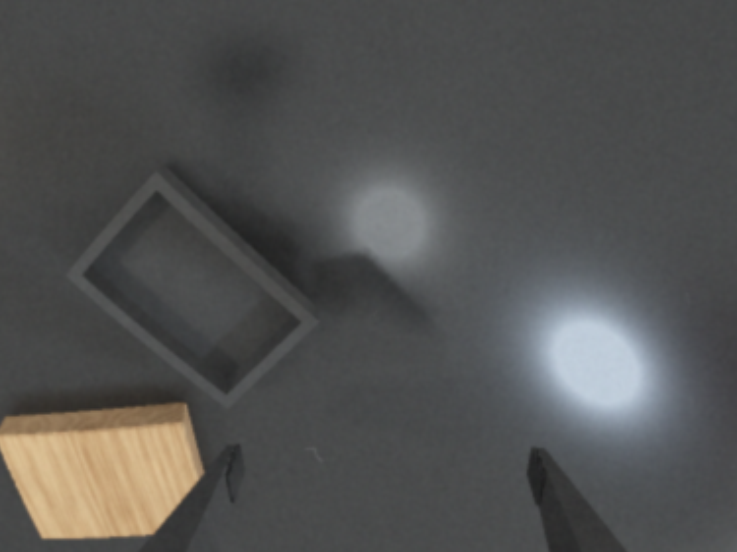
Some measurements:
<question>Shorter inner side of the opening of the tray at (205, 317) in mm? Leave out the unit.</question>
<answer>39</answer>
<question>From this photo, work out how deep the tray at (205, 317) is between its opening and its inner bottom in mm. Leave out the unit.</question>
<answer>12</answer>
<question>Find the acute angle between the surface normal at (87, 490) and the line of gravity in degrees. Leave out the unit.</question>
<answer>0</answer>
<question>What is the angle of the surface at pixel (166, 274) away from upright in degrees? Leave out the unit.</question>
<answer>90</answer>
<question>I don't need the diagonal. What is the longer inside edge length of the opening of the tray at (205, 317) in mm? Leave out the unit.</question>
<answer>65</answer>
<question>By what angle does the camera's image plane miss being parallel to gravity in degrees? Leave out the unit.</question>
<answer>67</answer>
